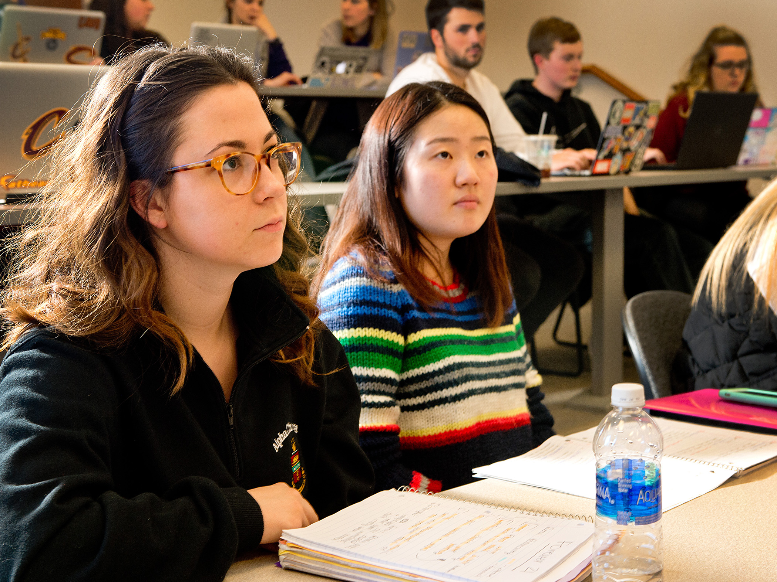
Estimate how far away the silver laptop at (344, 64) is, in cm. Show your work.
Edge pixels: (309, 76), (374, 78)
True span ≈ 32.7 cm
Span in pixels = √((374 - 309)² + (78 - 76)²) = 65 px
Focal length ≈ 810 px
Distance from the camera = focal length × true span / span in pixels = 810 × 32.7 / 65 = 407.5 cm
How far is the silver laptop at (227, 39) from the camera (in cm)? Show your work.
Edge pixels: (191, 23), (268, 56)
True span ≈ 33.4 cm
Span in pixels = √((268 - 191)² + (56 - 23)²) = 84 px
Distance from the camera = focal length × true span / span in pixels = 810 × 33.4 / 84 = 322.1 cm
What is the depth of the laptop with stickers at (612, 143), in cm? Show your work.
Edge pixels: (553, 175), (658, 101)
True span ≈ 46.8 cm
Span in pixels = √((658 - 553)² + (175 - 101)²) = 128 px
Distance from the camera = focal length × true span / span in pixels = 810 × 46.8 / 128 = 296.2 cm
